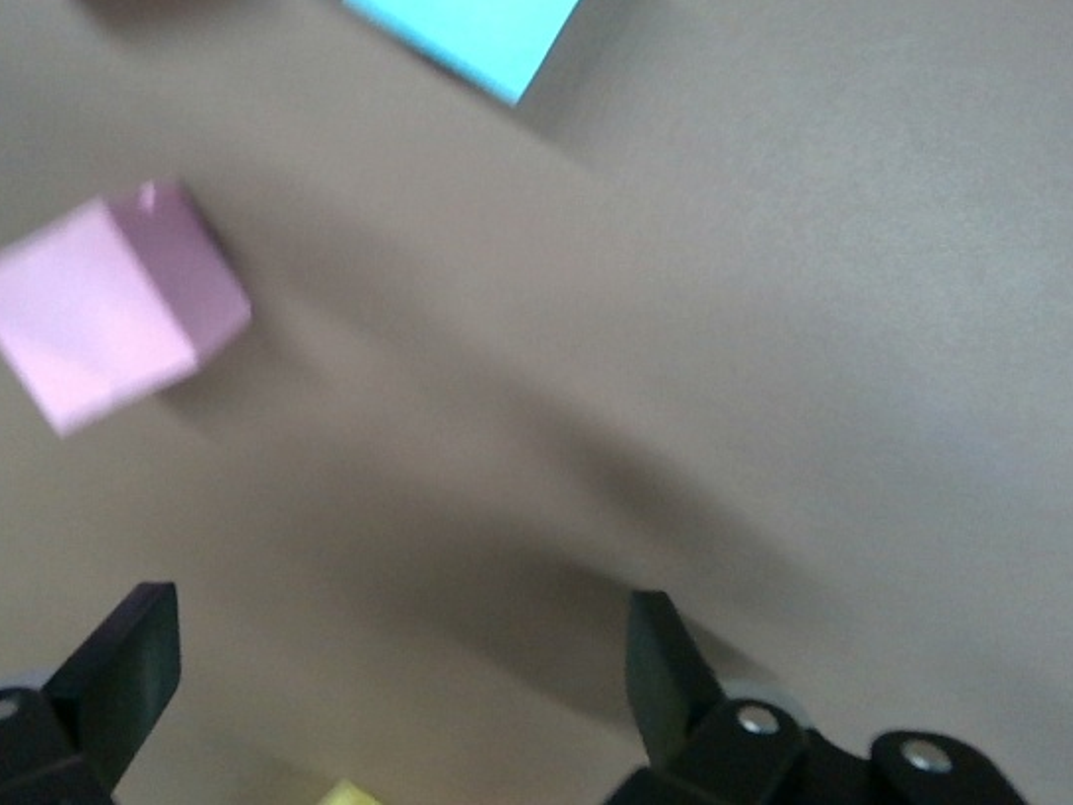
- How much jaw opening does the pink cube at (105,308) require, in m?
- 0.083 metres
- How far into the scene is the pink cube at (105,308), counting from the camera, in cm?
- 25.1 centimetres
